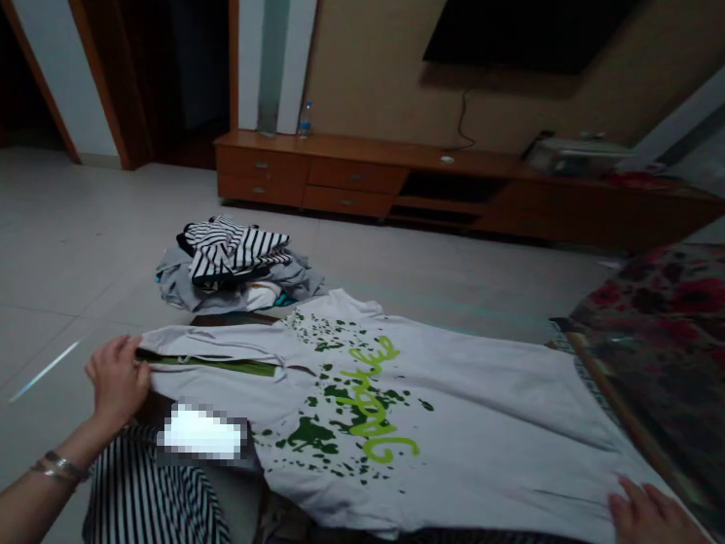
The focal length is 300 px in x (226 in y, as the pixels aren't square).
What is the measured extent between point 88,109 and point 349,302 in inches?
96.81

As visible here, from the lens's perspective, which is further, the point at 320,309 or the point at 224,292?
the point at 320,309

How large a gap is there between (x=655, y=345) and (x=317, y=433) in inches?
45.18

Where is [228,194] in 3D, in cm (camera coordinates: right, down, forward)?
(-75.5, -59.3, 163.4)

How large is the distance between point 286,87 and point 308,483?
7.063 feet

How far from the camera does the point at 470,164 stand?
1.89 metres

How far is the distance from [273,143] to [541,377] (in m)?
1.83

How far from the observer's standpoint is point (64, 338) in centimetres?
75.4

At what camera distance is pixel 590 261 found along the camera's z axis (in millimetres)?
2189

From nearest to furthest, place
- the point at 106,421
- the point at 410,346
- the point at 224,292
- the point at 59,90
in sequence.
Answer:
1. the point at 106,421
2. the point at 224,292
3. the point at 410,346
4. the point at 59,90

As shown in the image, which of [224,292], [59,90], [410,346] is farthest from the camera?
[59,90]

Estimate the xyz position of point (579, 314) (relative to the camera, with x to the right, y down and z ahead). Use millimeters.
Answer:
(790, 223, 1441)

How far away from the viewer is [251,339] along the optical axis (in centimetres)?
52.5

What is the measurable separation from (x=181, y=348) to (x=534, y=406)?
603mm

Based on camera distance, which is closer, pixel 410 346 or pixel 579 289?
pixel 410 346

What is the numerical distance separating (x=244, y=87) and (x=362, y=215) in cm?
113.0

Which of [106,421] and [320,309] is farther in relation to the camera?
[320,309]

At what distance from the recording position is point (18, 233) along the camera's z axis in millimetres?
1197

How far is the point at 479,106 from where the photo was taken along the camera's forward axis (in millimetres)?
1945

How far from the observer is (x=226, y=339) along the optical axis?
1.661 feet

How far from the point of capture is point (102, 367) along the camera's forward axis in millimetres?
325

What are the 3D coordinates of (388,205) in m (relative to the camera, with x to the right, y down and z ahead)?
(0.125, -0.496, 1.879)

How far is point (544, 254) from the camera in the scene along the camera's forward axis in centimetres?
211.8
